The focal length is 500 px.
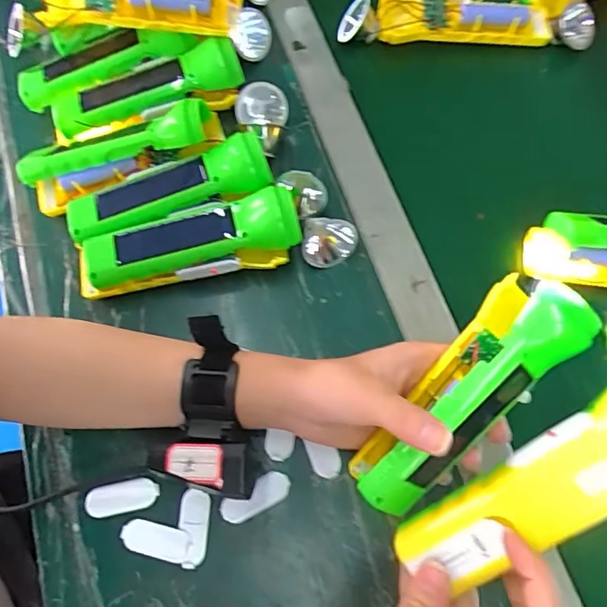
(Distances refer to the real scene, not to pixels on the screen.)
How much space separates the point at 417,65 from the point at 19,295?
434mm

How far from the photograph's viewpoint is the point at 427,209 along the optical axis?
69.8 cm

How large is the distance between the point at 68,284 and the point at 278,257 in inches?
6.94

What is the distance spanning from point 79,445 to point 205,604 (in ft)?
0.471

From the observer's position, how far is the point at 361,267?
0.405 metres

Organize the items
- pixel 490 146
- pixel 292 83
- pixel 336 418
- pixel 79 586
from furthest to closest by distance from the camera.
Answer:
pixel 490 146, pixel 292 83, pixel 79 586, pixel 336 418

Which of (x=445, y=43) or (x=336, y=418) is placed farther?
(x=445, y=43)

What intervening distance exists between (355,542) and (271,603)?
0.226ft

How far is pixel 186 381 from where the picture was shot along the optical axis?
324mm

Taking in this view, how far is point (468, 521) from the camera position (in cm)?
26.5

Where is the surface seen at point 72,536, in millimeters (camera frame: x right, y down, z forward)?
(-161, 162, 353)

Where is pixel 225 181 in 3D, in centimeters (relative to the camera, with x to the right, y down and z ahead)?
(-6.1, -9.5, 38.7)

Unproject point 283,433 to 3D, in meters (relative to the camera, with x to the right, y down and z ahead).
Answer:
(-0.014, 0.094, 0.365)

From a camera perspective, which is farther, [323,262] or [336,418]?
[323,262]

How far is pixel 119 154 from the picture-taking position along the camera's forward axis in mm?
393

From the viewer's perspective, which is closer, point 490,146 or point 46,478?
point 46,478

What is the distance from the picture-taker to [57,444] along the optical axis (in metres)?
0.372

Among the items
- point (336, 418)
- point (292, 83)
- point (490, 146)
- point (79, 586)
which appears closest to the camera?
point (336, 418)

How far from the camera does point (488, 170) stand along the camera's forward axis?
2.052ft

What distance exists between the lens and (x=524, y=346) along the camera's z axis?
0.271 metres

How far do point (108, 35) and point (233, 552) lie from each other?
0.433 meters

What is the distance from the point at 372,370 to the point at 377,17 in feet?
1.135

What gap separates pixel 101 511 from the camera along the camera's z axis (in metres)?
0.355
